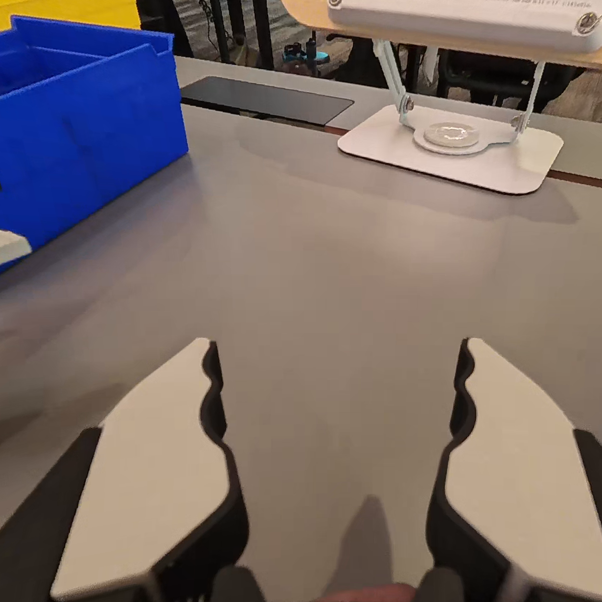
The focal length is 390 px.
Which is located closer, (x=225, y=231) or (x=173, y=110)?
(x=225, y=231)

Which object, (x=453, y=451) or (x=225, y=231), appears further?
(x=225, y=231)

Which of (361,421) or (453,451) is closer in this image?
(453,451)

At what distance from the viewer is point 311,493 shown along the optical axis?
183 mm

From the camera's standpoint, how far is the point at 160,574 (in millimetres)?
56

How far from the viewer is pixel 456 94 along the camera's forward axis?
2793mm

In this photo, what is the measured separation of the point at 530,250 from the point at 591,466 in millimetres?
290

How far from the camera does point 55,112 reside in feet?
1.136

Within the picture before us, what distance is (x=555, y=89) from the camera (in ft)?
4.794

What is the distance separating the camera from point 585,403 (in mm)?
206

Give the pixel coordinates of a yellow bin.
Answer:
(14,8)

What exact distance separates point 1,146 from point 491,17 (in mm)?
355

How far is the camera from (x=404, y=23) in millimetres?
344

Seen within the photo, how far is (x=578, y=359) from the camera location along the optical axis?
0.229m

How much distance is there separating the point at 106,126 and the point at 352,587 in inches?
15.86

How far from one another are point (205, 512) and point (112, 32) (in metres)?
0.514

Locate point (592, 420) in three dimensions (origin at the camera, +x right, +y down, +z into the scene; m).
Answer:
(0.165, 0.067, 0.197)

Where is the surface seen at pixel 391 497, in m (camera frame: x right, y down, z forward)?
(0.045, 0.098, 0.177)
